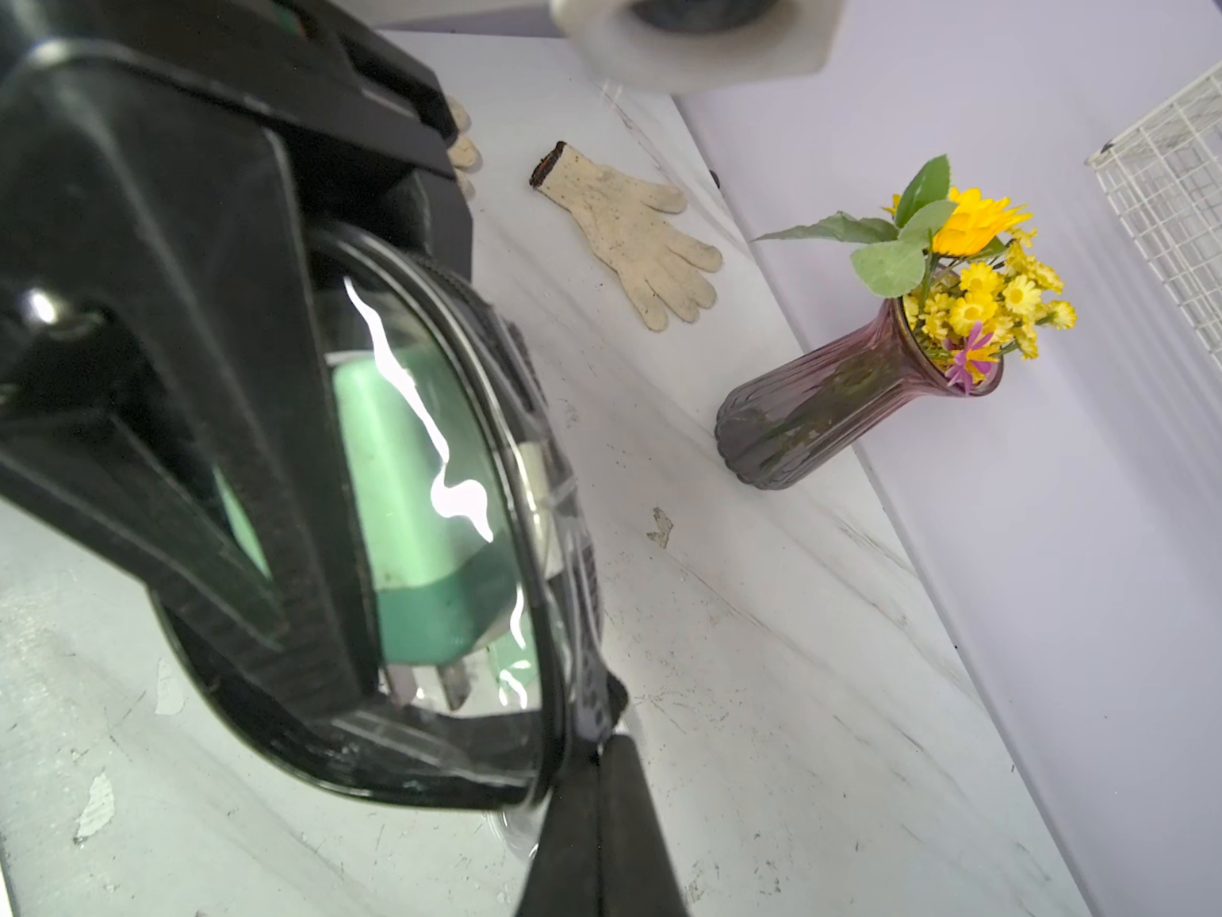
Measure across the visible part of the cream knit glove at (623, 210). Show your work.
Real size ≈ 20.8 cm
Opposite edges: (571, 146), (704, 308)
Size in pixels = √((704 - 571)² + (308 - 146)²) = 210 px
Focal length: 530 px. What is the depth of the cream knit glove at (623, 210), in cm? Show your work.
Depth = focal length · real size / size in pixels = 530 · 20.8 / 210 = 52.5 cm
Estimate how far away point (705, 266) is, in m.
0.593
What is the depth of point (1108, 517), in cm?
45.8
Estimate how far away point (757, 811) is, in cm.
43.0
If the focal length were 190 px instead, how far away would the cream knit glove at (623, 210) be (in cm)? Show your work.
Depth = focal length · real size / size in pixels = 190 · 20.8 / 210 = 18.8 cm
